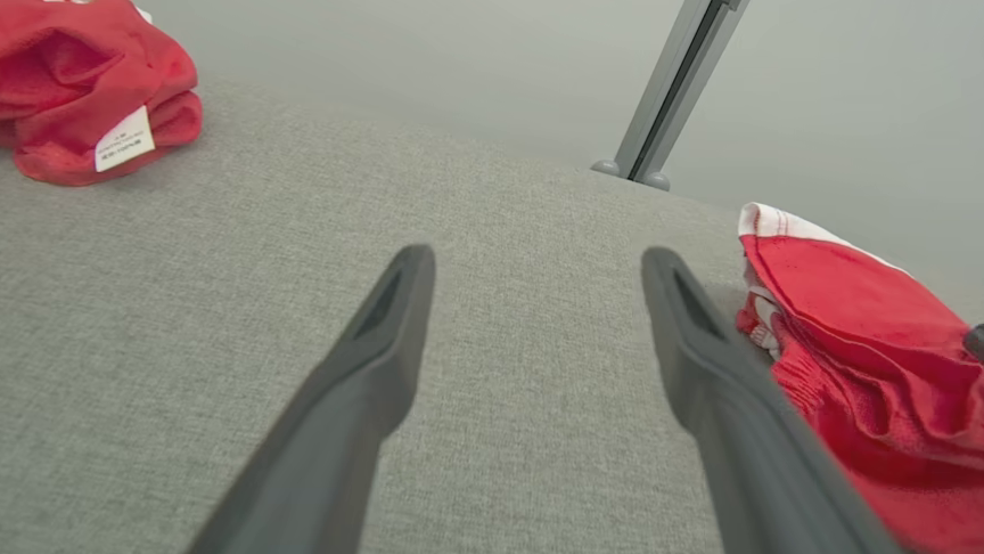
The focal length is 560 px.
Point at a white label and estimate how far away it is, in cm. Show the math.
Location: (126, 143)
Edge pixels: (94, 150), (148, 127)
Size in the image = √((148 − 94)² + (150 − 127)²) = 59 px
Real size ≈ 2.6 cm
Depth = focal length × real size ÷ size in the image = 560 × 2.6 ÷ 59 = 24.7 cm
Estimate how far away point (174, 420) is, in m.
0.18
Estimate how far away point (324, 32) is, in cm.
64.2
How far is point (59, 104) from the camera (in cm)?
25.2
